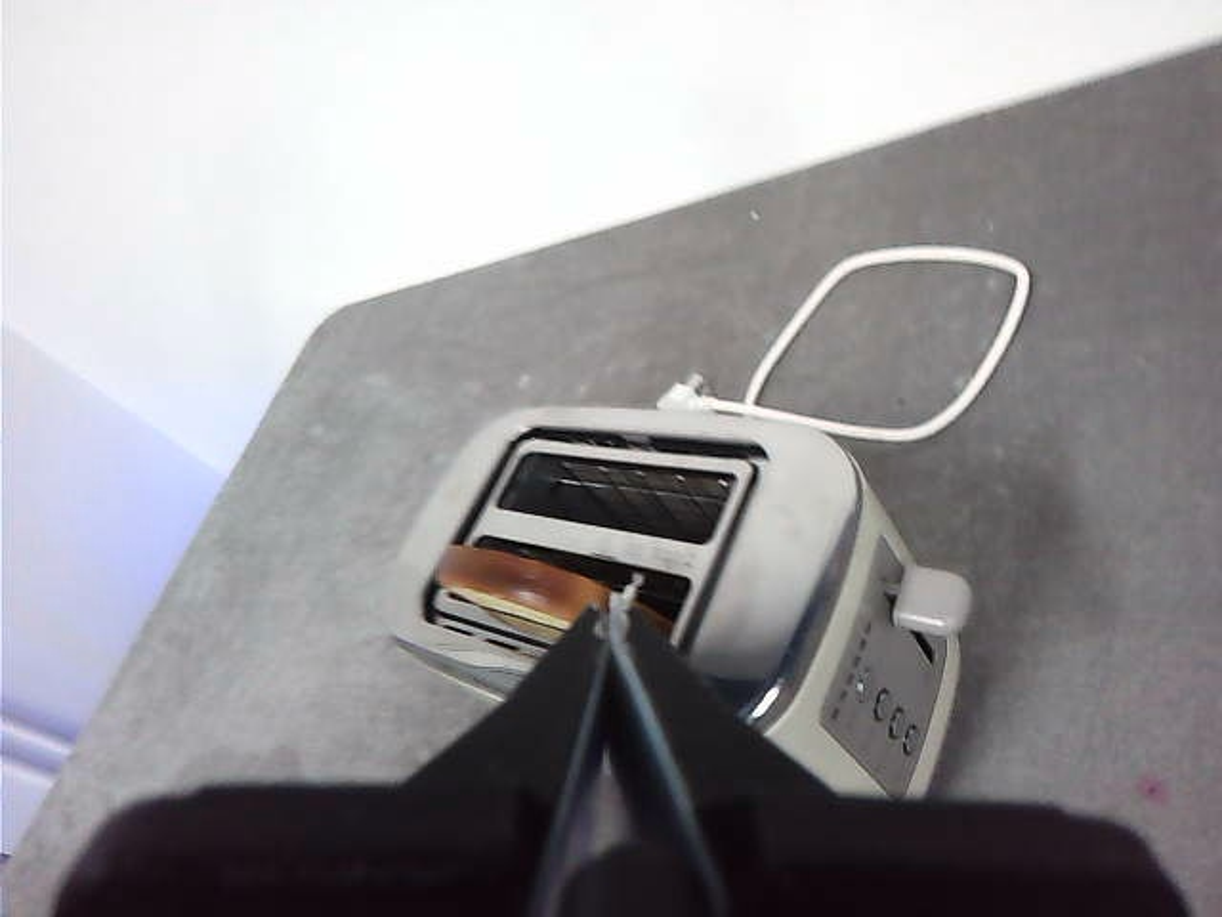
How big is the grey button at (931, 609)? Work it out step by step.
Actual span ≈ 2.6 cm
Edges: (926, 632), (941, 569)
Apparent span = √((941 - 926)² + (632 - 569)²) = 65 px
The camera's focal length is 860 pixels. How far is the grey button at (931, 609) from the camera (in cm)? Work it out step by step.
Distance = focal length × actual span / apparent span = 860 × 2.6 / 65 = 34.4 cm
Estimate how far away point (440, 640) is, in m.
0.403
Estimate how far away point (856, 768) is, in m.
0.352
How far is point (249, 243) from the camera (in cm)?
106.3
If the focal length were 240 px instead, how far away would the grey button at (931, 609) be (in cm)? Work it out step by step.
Distance = focal length × actual span / apparent span = 240 × 2.6 / 65 = 9.6 cm
